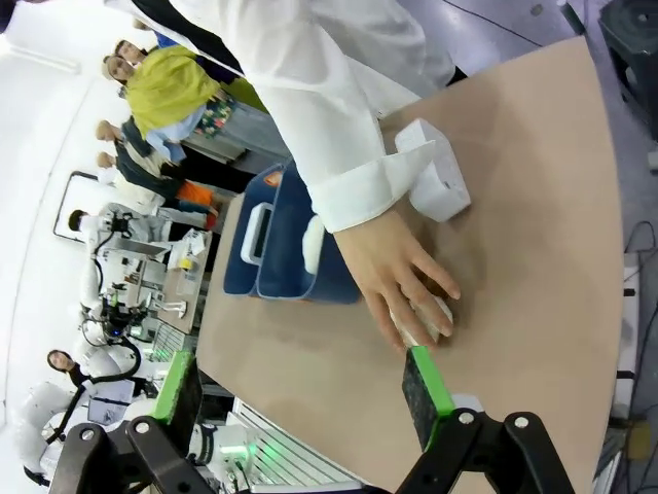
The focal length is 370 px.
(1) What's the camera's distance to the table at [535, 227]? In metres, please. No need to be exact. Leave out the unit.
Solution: 0.37
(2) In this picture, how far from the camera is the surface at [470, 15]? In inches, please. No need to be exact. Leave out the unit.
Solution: 71
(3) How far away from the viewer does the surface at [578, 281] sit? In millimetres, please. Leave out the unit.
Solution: 309
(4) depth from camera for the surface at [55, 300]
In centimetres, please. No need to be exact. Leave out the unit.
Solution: 381
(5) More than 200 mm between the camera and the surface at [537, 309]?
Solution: Yep.
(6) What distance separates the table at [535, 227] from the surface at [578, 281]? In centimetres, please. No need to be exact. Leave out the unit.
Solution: 8
